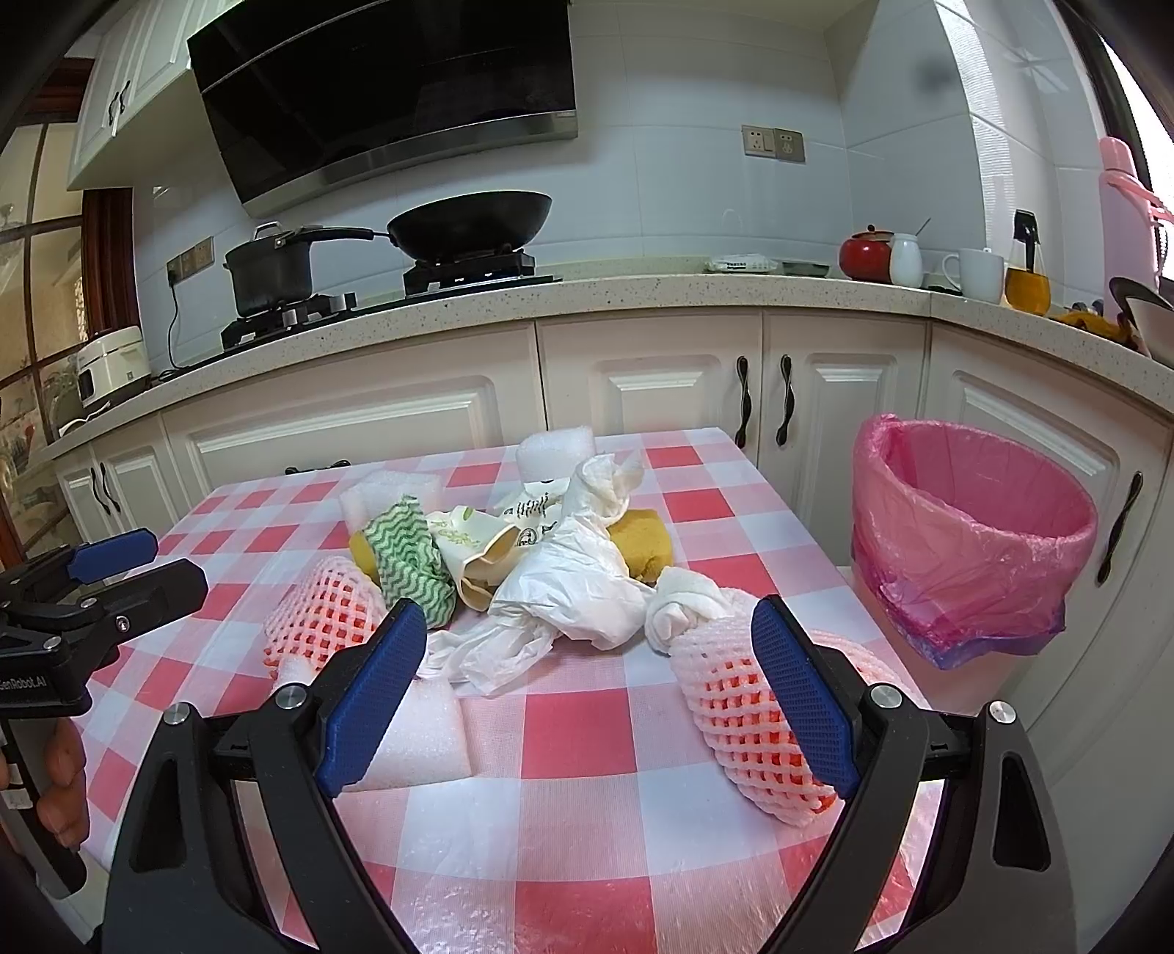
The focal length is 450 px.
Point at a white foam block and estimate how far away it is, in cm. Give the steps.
Pixel: (548, 455)
Edge pixels: (516, 460), (595, 449)
Size in the image = √((595 - 516)² + (460 - 449)²) = 80 px
Physical size ≈ 7.0 cm
Distance from the camera = focal length · physical size / size in the image = 450 · 7.0 / 80 = 39.4 cm
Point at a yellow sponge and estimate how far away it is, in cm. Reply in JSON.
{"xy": [642, 538], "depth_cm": 31.8}
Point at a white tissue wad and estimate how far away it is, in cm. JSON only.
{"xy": [422, 750], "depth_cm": 18.0}
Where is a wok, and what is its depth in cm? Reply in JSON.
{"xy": [450, 230], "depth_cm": 62.9}
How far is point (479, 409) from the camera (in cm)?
58.2
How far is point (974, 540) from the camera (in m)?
0.205
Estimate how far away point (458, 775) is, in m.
0.184
